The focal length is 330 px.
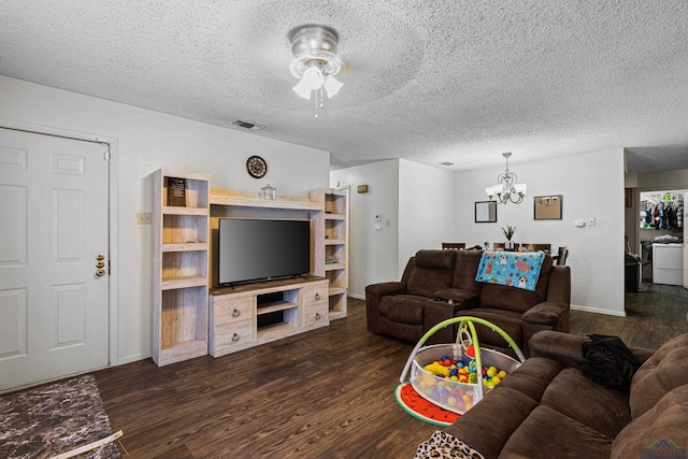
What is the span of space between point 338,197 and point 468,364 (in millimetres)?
3148

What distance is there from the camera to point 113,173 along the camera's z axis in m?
3.16

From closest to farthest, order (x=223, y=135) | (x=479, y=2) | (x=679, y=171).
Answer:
(x=479, y=2) → (x=223, y=135) → (x=679, y=171)

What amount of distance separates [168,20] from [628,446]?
109 inches

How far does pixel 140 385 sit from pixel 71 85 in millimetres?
2623

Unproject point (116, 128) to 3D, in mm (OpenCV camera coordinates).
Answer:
(-2207, -981, 3188)

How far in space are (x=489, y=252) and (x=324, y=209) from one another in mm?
2202

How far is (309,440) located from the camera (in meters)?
2.02

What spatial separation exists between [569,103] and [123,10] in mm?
3688

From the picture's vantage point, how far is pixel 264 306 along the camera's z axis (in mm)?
3977

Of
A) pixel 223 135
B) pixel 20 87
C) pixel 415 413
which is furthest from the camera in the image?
pixel 223 135

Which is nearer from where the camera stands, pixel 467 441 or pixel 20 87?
pixel 467 441

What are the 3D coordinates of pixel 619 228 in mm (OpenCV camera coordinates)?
(4114, -16, 4898)

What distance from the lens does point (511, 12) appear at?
6.09 ft

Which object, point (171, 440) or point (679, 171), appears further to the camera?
point (679, 171)

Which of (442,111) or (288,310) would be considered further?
(288,310)

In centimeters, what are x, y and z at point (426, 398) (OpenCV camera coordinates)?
(58, 119, 231)

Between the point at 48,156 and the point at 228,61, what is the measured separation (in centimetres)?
185

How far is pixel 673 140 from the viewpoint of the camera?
4469mm

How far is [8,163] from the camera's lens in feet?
8.74

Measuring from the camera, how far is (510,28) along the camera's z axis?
2010mm

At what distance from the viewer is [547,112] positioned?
3.44 m

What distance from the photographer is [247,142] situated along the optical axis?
4.19 metres
